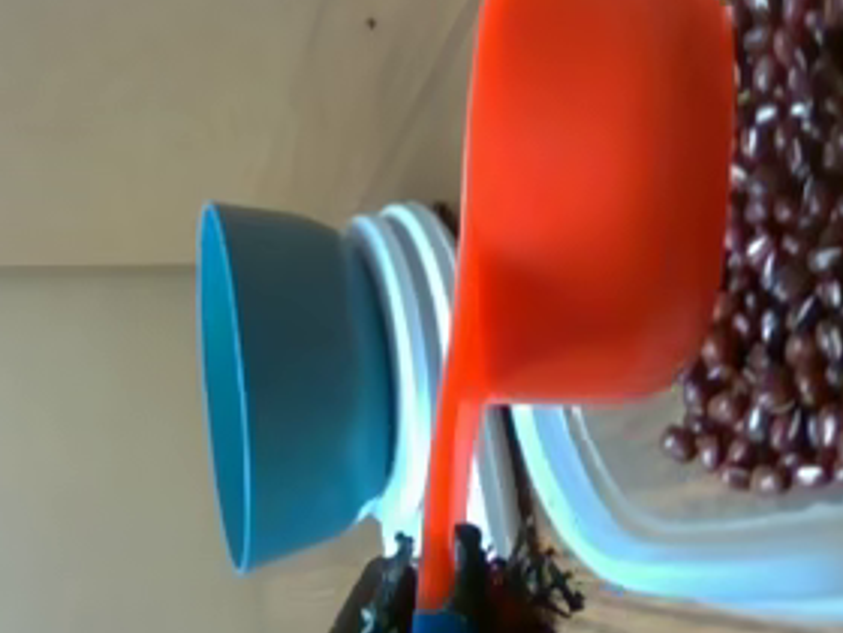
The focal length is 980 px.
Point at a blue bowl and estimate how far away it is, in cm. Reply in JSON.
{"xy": [293, 351], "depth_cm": 37.9}
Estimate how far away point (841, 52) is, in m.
0.158
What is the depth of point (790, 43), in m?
0.167
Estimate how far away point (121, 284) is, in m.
1.161
